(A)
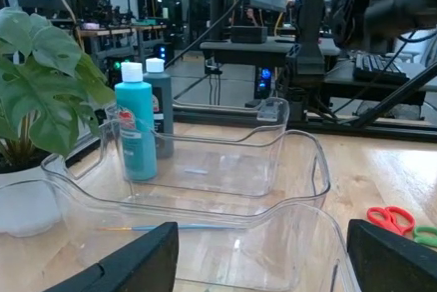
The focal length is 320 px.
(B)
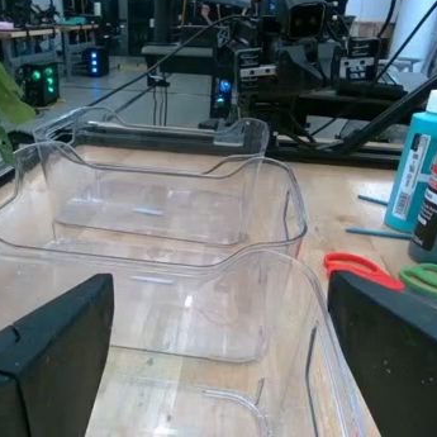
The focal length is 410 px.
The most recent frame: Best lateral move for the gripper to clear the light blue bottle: left.
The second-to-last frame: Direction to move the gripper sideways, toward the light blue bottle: left.
